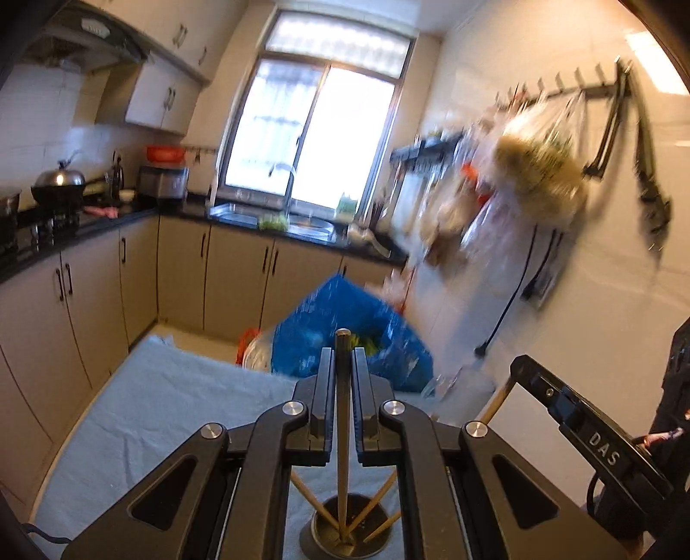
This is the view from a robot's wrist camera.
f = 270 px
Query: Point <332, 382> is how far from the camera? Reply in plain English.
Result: It's 3.8 in away.
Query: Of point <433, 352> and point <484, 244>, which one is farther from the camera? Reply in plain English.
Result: The farther one is point <433, 352>.
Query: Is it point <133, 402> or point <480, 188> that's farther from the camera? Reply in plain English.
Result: I'd go with point <480, 188>.
